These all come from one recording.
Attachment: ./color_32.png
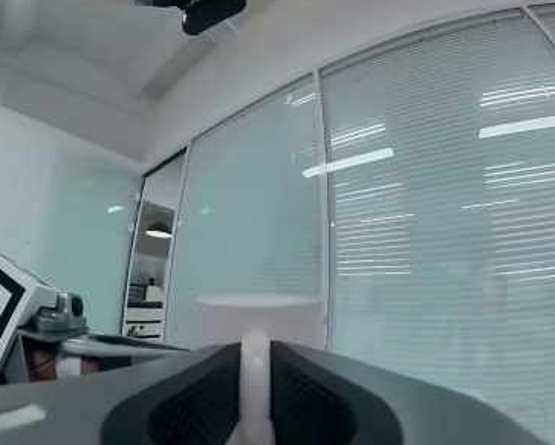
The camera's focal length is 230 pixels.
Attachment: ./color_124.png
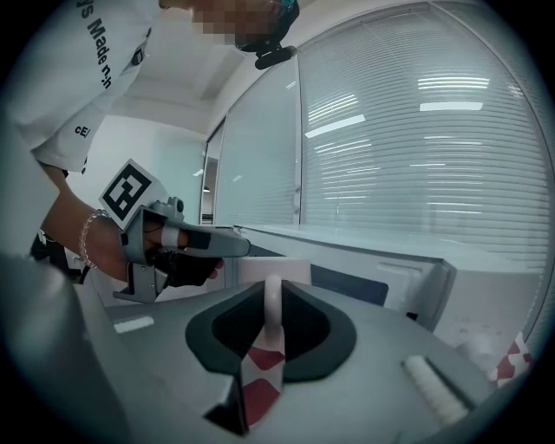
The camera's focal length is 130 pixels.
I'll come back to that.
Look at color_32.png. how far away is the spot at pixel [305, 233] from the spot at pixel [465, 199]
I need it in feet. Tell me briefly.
I'd say 2.3 ft.
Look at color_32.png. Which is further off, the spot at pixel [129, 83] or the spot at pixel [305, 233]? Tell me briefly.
The spot at pixel [129, 83] is the more distant one.
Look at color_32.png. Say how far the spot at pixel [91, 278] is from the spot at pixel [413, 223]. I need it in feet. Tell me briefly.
I'd say 9.3 ft.
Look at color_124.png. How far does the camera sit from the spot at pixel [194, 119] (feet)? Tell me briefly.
I'd say 7.0 ft.
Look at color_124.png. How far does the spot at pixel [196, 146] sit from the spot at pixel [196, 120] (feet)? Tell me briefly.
Roughly 2.4 ft in a straight line.
